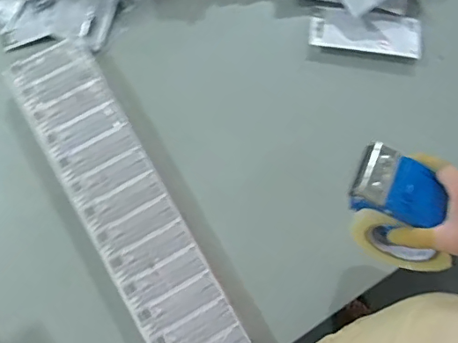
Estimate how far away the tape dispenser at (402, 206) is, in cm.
54.2
